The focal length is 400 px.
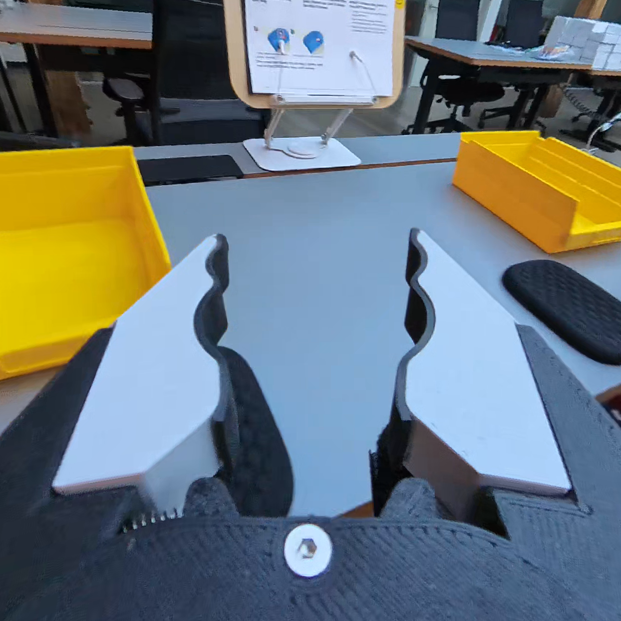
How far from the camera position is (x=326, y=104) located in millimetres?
693

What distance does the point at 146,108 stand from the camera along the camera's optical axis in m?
1.425

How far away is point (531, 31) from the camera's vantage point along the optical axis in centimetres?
342.9

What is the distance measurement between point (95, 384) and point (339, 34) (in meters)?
0.778

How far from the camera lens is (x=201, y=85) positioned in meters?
1.372

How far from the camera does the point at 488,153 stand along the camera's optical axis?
27.20 inches

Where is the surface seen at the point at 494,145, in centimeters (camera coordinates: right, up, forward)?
(37.8, 35.0, 78.6)

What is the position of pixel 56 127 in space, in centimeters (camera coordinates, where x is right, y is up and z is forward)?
(-120.4, 88.8, 183.5)

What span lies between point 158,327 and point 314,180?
715 millimetres

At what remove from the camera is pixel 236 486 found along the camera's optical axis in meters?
0.313

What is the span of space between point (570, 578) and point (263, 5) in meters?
0.770

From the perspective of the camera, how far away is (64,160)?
50.4 centimetres

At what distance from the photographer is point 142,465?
0.067 meters

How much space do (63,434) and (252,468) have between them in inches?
10.62

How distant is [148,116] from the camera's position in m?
1.461

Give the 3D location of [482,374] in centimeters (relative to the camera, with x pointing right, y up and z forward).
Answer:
(3.4, -1.1, 8.0)
